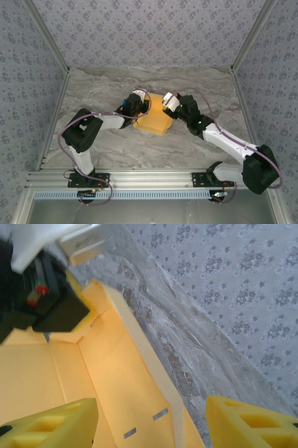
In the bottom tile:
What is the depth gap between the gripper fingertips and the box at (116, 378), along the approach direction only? Around 106 millimetres
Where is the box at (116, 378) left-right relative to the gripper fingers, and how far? 40 millimetres to the left
